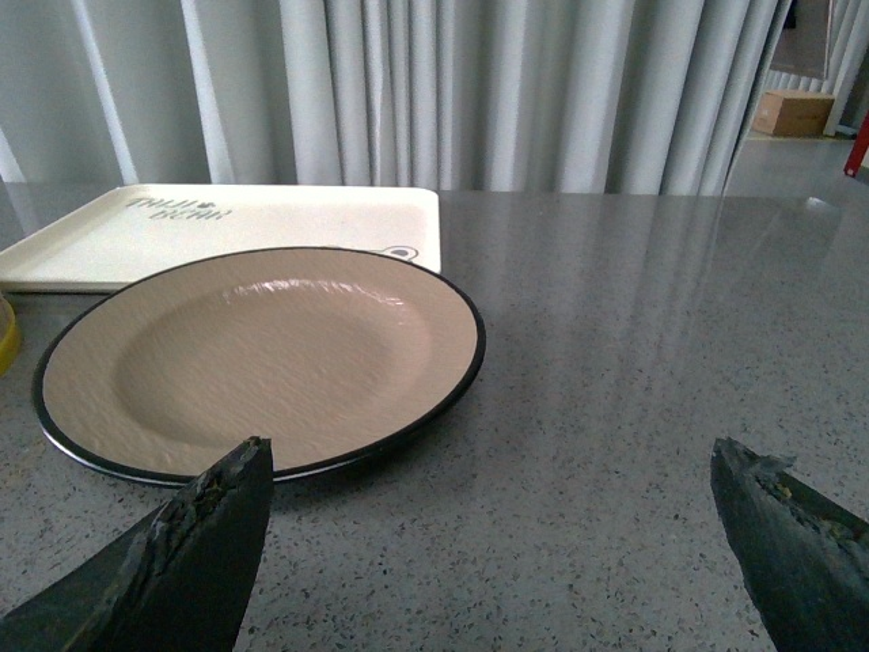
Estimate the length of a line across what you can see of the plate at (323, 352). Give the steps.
Real span ≈ 21.2 cm
Edge pixels: (37, 373), (482, 356)
Apparent span = √((482 - 37)² + (373 - 356)²) = 445 px
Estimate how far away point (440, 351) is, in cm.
29.5
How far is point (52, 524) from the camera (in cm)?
23.9
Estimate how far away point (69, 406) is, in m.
0.24
